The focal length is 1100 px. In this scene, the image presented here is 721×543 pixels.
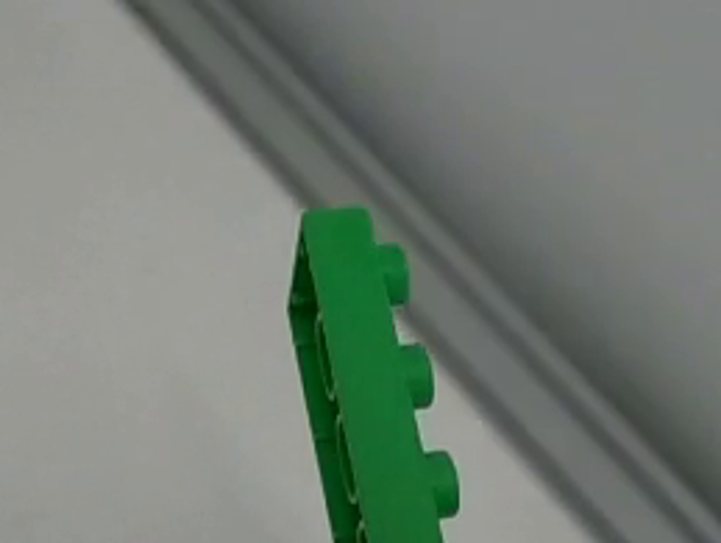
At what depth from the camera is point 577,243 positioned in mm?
470

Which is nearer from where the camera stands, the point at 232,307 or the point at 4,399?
the point at 4,399

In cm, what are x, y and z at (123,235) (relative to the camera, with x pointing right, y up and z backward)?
(-10.7, 1.5, -51.9)

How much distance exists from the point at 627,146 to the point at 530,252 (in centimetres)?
9.4

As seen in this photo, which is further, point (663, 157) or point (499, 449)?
point (499, 449)

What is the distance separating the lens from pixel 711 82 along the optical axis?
0.369 meters

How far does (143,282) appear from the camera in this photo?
502 mm

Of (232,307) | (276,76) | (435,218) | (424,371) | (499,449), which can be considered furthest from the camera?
(276,76)

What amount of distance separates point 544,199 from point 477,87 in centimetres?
5.6

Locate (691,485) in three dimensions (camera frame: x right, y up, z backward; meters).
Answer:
(0.144, -0.093, -0.460)

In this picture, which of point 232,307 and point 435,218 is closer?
point 232,307

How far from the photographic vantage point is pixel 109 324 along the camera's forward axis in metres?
0.487

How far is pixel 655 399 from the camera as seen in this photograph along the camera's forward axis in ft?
1.518

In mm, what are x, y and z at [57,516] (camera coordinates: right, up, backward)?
(-117, -95, -426)

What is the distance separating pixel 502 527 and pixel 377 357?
0.296 m

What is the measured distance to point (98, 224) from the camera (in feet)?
1.716

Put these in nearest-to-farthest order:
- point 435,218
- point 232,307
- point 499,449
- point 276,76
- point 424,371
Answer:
point 424,371, point 499,449, point 232,307, point 435,218, point 276,76

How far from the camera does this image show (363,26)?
0.550 meters

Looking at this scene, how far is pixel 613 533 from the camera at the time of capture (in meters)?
0.438

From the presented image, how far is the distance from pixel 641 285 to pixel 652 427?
2.76 inches

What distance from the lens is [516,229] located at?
0.507 metres

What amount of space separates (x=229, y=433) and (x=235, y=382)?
0.025 meters

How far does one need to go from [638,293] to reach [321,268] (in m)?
0.317
